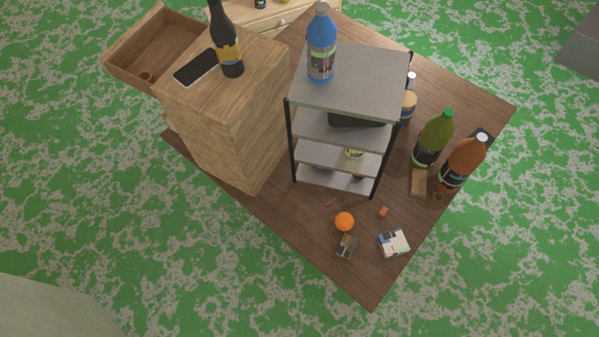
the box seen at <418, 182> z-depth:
1.27 meters
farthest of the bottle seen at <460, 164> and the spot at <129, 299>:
The spot at <129, 299>
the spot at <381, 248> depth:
1.20 meters
